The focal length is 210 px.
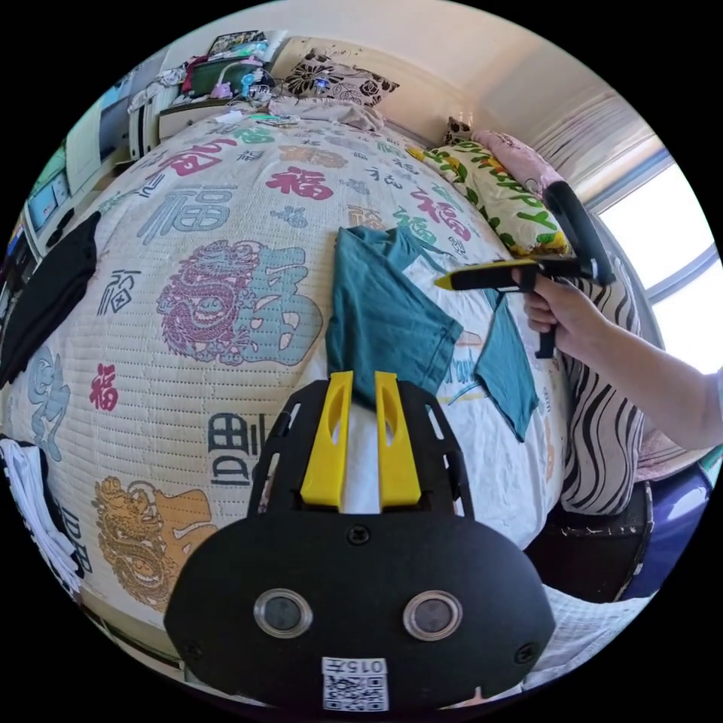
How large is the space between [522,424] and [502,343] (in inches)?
6.26

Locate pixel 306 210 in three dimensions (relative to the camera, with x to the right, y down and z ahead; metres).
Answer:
(-0.089, -0.240, 0.261)

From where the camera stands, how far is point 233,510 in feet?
0.45

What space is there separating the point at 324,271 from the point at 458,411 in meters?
0.25

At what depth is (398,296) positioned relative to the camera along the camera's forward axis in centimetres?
26.7

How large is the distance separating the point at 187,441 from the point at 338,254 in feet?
0.87

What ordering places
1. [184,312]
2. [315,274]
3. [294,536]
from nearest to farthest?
[294,536], [184,312], [315,274]

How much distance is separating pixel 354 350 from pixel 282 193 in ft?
0.95

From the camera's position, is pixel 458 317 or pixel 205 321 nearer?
pixel 205 321

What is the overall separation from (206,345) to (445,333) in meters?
0.28

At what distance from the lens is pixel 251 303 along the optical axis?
0.19 m

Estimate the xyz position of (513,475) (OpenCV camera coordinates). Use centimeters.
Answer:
(25.5, 18.2, 28.3)

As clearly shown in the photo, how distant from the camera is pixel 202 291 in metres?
0.17

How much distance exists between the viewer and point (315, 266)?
0.773 feet

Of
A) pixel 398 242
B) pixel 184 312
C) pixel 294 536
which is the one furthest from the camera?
pixel 398 242

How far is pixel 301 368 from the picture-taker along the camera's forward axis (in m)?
0.20

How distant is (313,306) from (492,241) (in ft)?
2.37

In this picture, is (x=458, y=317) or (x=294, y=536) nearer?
(x=294, y=536)

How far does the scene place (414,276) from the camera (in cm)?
29.7

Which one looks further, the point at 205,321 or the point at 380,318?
the point at 380,318

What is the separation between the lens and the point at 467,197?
2.213ft

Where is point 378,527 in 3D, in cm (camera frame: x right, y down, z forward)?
(0.4, 4.2, 4.7)

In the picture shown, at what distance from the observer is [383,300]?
255 millimetres
